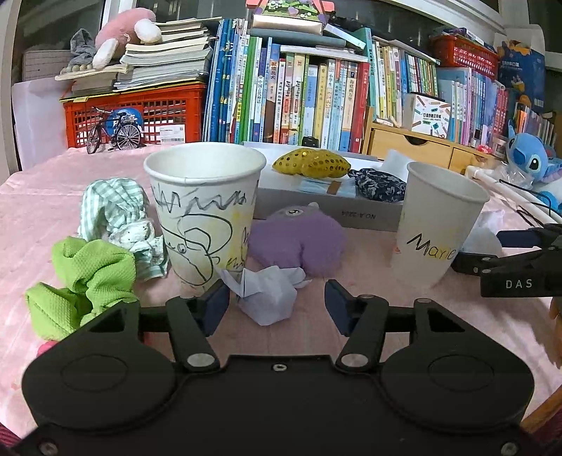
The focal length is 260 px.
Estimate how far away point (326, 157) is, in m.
0.363
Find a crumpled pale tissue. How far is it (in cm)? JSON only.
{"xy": [266, 293], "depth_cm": 14.4}
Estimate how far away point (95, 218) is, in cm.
13.9
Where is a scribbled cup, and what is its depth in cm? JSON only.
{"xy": [206, 210], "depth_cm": 13.3}
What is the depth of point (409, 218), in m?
0.185
